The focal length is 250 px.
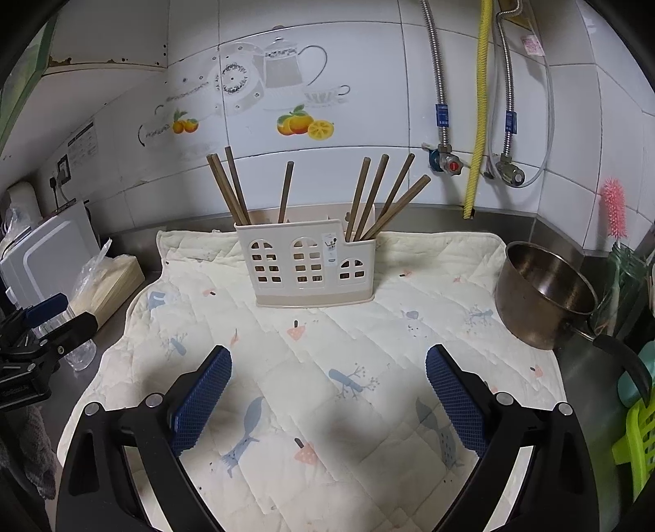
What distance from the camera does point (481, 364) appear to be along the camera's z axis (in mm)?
267

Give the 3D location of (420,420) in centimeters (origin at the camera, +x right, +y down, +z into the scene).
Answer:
(9.9, 15.0, 22.2)

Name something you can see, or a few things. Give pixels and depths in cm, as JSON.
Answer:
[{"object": "utensil holder", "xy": [305, 266], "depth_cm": 35.4}, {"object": "quilted mat", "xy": [327, 368], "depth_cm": 29.5}]

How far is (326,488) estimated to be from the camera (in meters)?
0.172

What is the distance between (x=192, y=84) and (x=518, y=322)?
692 mm

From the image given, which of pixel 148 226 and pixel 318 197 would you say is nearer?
pixel 318 197

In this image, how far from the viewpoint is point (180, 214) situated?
1.612 ft

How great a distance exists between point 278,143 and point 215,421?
0.442 metres

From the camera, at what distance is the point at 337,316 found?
0.372 meters

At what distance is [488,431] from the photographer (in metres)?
0.058

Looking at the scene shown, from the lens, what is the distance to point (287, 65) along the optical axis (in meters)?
0.315

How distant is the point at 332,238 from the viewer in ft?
1.080

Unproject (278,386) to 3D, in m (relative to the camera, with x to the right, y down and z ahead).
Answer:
(-0.056, 0.128, 0.276)

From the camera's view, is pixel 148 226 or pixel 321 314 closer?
pixel 321 314

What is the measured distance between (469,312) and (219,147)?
531mm

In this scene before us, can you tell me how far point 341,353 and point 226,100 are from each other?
472mm

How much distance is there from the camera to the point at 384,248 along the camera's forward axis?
0.455m

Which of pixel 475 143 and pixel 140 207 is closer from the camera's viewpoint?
pixel 475 143
